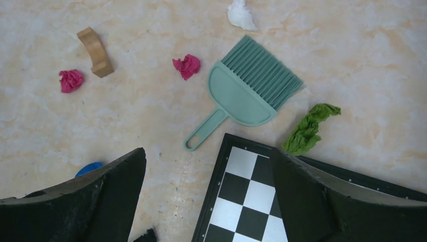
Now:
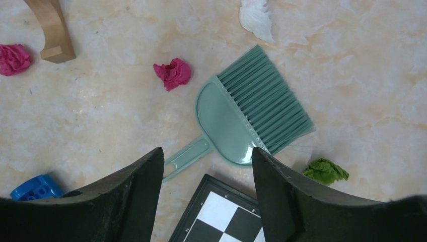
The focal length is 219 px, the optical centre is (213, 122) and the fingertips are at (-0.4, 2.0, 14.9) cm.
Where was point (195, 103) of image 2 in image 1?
[207, 84]
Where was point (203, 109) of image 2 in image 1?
[214, 87]
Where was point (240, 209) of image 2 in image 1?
[260, 157]
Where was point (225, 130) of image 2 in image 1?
[235, 99]
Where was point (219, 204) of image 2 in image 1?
[242, 156]
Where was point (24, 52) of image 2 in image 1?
[79, 73]
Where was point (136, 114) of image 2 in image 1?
[163, 102]
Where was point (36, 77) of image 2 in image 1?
[86, 91]
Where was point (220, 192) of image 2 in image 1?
[241, 145]
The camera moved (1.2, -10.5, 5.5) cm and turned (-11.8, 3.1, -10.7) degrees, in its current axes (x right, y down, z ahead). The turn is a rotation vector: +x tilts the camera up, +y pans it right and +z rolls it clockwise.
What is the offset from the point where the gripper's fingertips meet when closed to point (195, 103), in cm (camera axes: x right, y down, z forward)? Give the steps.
Match in image 1: (207, 84)
Lens distortion: small
Corrected for the turn = (207, 84) rotated by (11.8, -3.1, 10.7) degrees = (206, 34)
Parallax in y = 34 − 103 = -69 px
Pixels from centre = 34 − 122 = -88 px
Depth = (focal length × move down − pixels from centre × move ahead) ÷ parallax = (219 × (-10.5) − (-88) × 5.5) ÷ (-69) = (-2299.5 − (-484)) ÷ (-69) = -1815.5 ÷ (-69) = 26.3 cm
Right of the camera = (x − centre x) × depth ÷ focal length = (195 − 213) × 26.3 ÷ 219 = -2.2 cm
Down from the camera = (y − centre y) × depth ÷ focal length = (103 − 122) × 26.3 ÷ 219 = -2.3 cm
From the fingertips = (right, down, depth) − fingertips = (-2.2, -2.3, 26.3) − (-0.4, 2.0, 14.9) = (-1.8, -4.3, 11.4) cm
Between the fingers? no
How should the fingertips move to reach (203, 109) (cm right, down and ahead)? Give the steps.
Match in image 1: (214, 87)
Lens distortion: small
Corrected for the turn = (214, 87) rotated by (11.8, -3.1, 10.7) degrees = (213, 38)
Parallax in y = 38 − 109 = -71 px
Pixels from centre = 38 − 122 = -84 px
Depth = (focal length × move down − pixels from centre × move ahead) ÷ parallax = (219 × (-10.5) − (-84) × 5.5) ÷ (-71) = (-2299.5 − (-462)) ÷ (-71) = -1837.5 ÷ (-71) = 25.9 cm
Right of the camera = (x − centre x) × depth ÷ focal length = (203 − 213) × 25.9 ÷ 219 = -1.2 cm
Down from the camera = (y − centre y) × depth ÷ focal length = (109 − 122) × 25.9 ÷ 219 = -1.5 cm
From the fingertips = (right, down, depth) − fingertips = (-1.2, -1.5, 25.9) − (-0.4, 2.0, 14.9) = (-0.8, -3.5, 11.0) cm
Between the fingers? no
